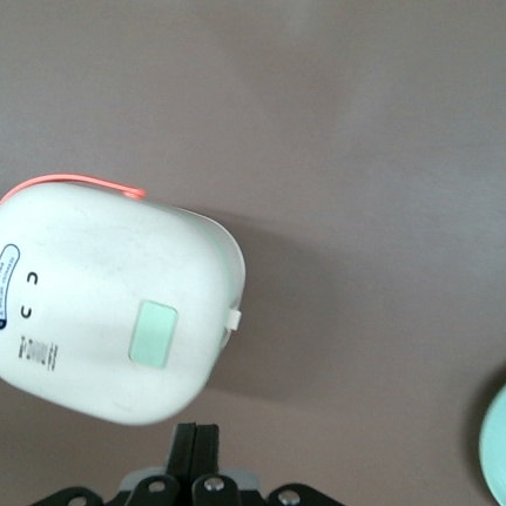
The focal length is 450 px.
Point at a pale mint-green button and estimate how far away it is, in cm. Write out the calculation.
Location: (155, 322)
Edge pixels: (145, 364), (160, 304)
Apparent span = √((160 - 145)² + (364 - 304)²) = 62 px
Real span ≈ 4.4 cm
Distance from the camera = focal length × real span / apparent span = 450 × 4.4 / 62 = 31.9 cm
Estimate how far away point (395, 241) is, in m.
0.447
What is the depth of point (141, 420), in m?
0.335
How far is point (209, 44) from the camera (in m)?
0.454
